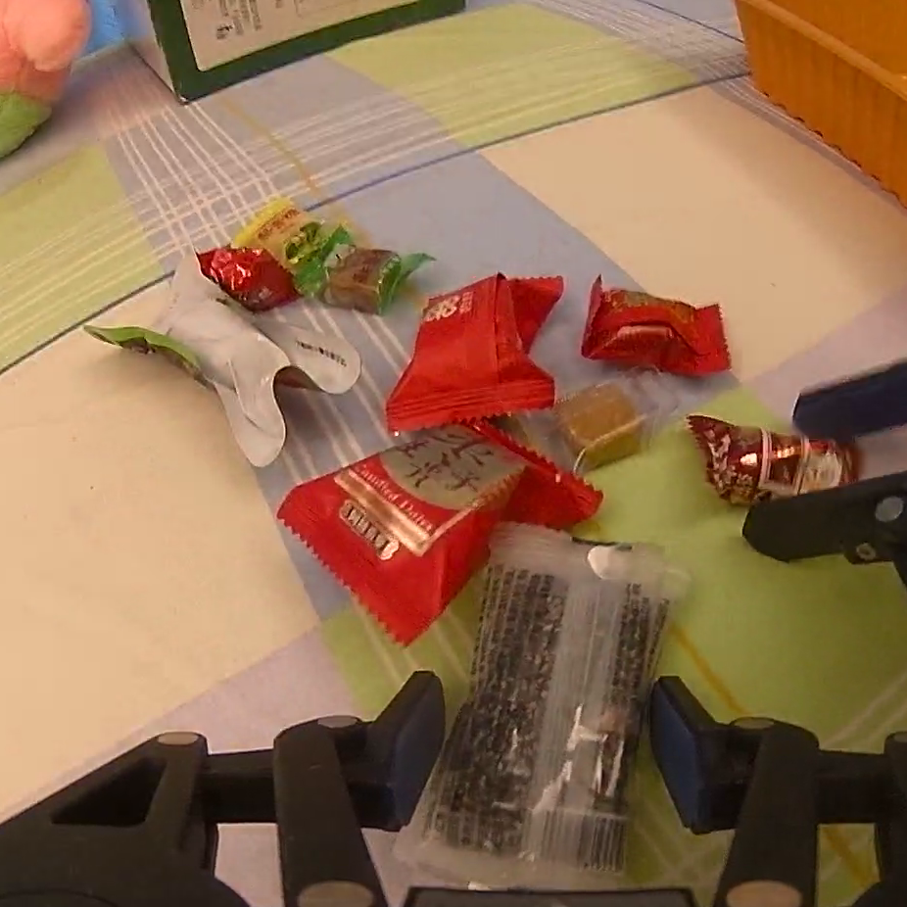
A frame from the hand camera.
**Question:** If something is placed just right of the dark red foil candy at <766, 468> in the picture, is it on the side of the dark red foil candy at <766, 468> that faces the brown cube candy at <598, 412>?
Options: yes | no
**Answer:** no

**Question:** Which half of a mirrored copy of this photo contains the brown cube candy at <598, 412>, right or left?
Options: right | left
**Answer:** left

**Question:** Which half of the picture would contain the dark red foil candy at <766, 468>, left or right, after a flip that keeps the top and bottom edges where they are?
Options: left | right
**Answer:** left

